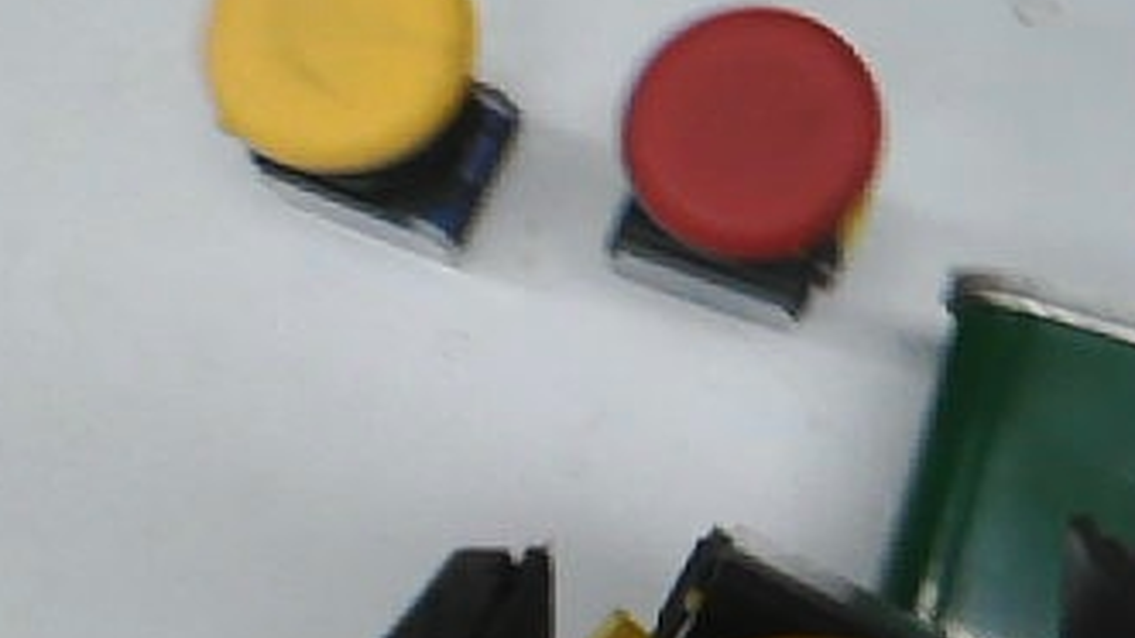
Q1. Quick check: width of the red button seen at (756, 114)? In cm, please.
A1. 3.6

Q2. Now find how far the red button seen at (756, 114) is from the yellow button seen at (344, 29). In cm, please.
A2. 5.9

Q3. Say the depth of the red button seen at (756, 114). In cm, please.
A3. 23.9

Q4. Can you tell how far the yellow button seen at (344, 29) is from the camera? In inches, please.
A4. 9.3

